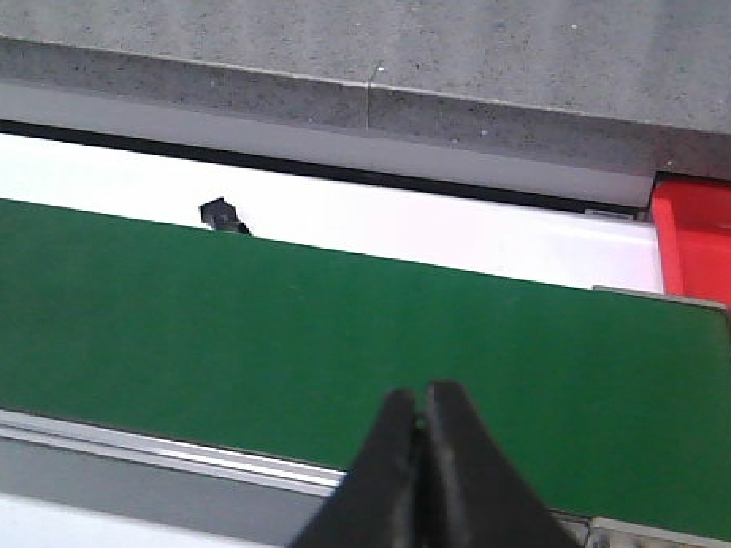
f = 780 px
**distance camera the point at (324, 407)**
That's 37.7 cm.

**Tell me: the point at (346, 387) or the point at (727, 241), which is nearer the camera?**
That's the point at (346, 387).

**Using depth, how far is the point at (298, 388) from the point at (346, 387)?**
approx 2.3 cm

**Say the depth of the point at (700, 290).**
Around 54.5 cm.

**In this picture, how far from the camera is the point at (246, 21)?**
Maybe 65.6 cm.

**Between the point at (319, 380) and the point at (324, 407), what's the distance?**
Straight line: 1.7 cm.

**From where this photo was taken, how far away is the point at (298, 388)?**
The depth is 38.6 cm.

